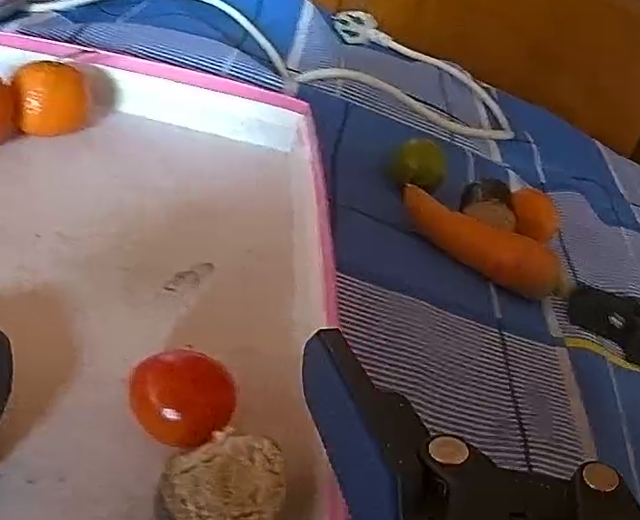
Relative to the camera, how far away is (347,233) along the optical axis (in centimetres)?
27.7

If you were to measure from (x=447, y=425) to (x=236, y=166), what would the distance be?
0.154m

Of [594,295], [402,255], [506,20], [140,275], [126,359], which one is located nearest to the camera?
[126,359]

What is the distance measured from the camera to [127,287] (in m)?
0.191

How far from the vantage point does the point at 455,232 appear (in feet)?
0.948

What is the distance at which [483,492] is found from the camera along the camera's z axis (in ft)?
0.255

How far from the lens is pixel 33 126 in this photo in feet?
0.727

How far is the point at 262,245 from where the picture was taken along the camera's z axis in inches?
9.22

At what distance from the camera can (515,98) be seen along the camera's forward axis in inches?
20.21

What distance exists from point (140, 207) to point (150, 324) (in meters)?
0.061

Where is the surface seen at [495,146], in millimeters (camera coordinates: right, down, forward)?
(142, -83, 422)

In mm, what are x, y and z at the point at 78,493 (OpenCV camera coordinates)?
(-61, 66, 133)

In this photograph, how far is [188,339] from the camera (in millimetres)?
186

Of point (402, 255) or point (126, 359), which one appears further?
point (402, 255)

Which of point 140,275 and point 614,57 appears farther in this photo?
point 614,57

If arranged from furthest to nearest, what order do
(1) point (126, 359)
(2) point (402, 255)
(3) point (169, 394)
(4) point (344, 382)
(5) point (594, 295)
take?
(2) point (402, 255), (5) point (594, 295), (1) point (126, 359), (3) point (169, 394), (4) point (344, 382)

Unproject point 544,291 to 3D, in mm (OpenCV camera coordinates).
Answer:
(125, 20, 290)

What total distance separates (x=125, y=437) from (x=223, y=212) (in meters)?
0.116

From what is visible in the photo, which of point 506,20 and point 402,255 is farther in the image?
point 506,20

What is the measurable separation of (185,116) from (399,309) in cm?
14.4

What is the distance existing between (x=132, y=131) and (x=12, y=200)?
80 millimetres

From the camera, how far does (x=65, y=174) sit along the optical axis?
21.9 centimetres

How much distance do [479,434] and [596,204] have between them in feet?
0.963
